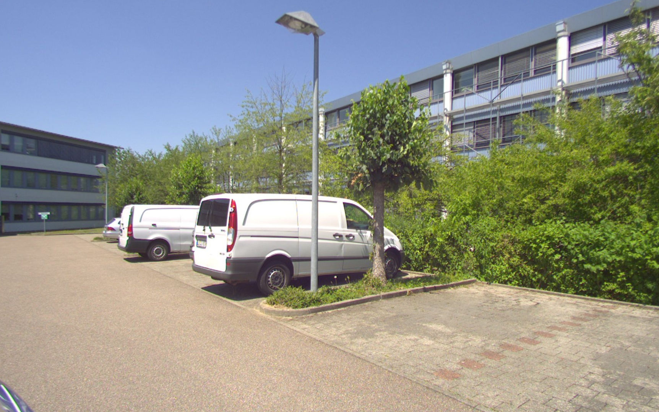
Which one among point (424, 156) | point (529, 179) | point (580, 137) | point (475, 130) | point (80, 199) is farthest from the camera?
point (80, 199)

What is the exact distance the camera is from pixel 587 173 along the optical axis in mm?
7395

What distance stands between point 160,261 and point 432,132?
390 inches

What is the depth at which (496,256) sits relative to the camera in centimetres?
857

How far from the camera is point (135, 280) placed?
8.82 metres

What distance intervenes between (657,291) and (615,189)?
1.87 m

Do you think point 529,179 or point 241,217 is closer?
point 241,217

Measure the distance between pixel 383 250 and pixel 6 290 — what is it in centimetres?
795

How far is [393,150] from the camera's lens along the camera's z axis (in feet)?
22.6

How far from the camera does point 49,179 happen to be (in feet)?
128

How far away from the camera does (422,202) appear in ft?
45.8

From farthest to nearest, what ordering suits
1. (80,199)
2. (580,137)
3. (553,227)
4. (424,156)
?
(80,199)
(580,137)
(553,227)
(424,156)

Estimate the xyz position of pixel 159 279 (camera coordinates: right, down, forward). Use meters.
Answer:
(-4.11, 1.72, 9.05)

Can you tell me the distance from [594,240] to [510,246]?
1.65m

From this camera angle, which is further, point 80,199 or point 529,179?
point 80,199

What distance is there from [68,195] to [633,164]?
48005 millimetres

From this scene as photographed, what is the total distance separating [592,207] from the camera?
7592 millimetres

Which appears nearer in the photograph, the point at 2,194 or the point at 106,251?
the point at 106,251

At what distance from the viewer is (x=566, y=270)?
749 cm

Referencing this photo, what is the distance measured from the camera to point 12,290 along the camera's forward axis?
772cm

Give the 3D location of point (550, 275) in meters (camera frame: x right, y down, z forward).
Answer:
(4.39, 1.34, 7.74)

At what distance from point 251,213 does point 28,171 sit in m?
41.1

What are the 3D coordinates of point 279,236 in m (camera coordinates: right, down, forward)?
(-0.92, 0.56, 7.00)
